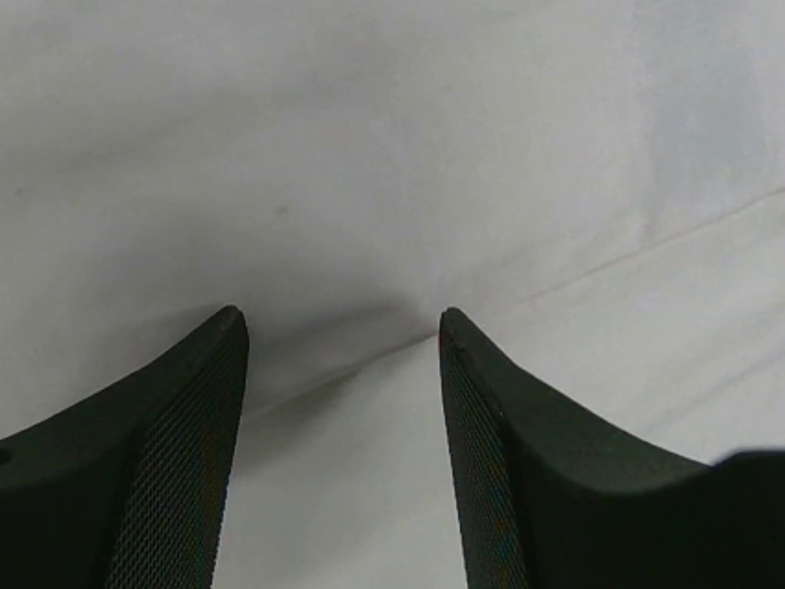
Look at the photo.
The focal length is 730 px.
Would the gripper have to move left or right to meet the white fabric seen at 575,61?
Right.
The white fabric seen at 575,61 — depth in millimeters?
About 158 millimetres.
